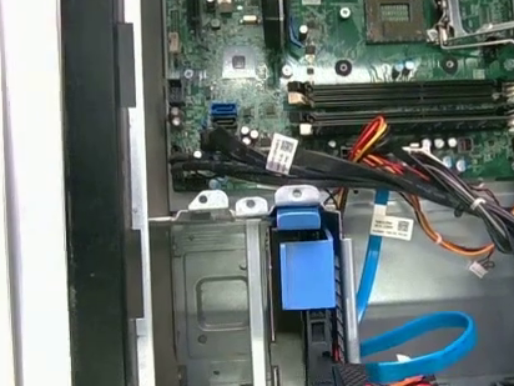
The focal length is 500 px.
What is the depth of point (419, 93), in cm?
33.4
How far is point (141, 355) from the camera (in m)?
0.176
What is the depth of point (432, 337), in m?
0.347
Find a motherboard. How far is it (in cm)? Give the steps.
Location: (315, 10)
Opposite edges: (167, 35), (512, 35)
Apparent size = 512 − 167 = 345 px
Actual size ≈ 23.4 cm
Distance = focal length × actual size ÷ apparent size = 500 × 23.4 ÷ 345 = 33.9 cm
